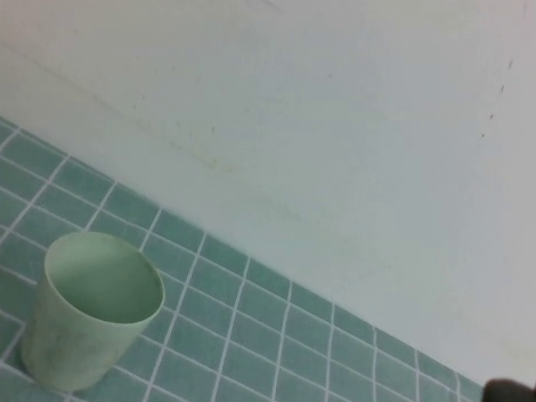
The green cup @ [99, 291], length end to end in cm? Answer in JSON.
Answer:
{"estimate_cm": 10.6}
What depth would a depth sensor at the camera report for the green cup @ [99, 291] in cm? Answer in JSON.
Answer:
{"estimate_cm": 48.5}
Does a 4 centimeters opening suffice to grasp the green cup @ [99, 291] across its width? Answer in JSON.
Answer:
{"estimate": false}
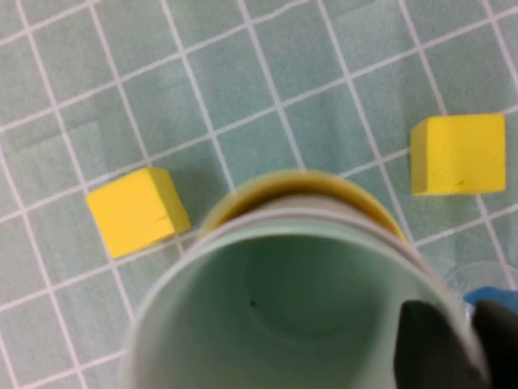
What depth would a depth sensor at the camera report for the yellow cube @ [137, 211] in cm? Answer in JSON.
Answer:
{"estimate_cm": 25.6}
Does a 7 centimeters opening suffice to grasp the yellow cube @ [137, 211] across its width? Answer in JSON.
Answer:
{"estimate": true}
